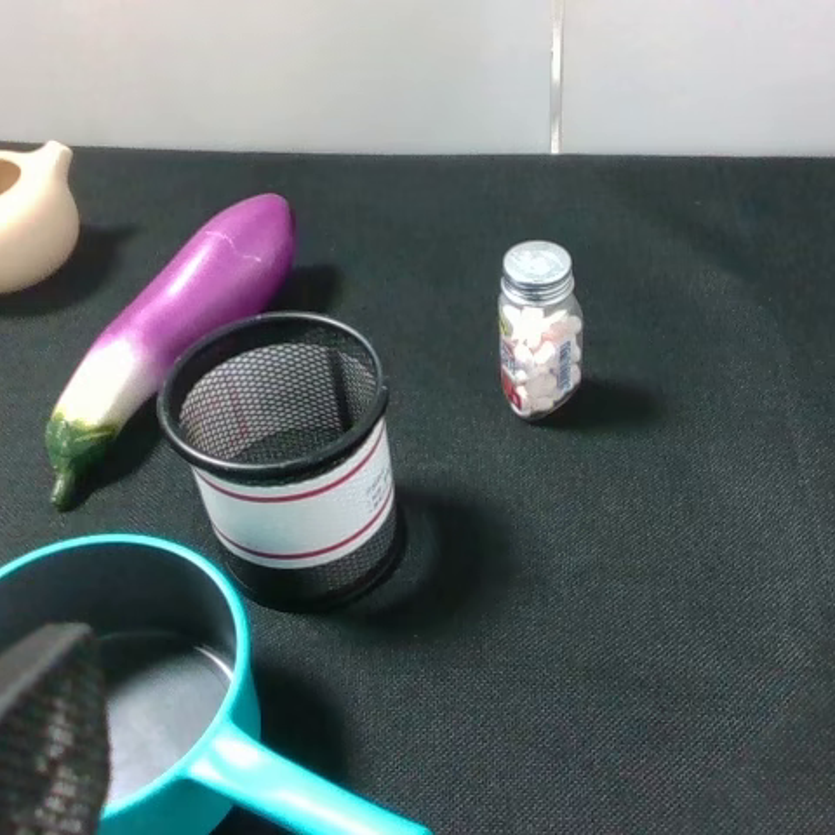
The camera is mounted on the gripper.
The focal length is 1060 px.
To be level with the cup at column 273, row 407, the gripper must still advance 30.8 cm.
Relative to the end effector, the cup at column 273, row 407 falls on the left.
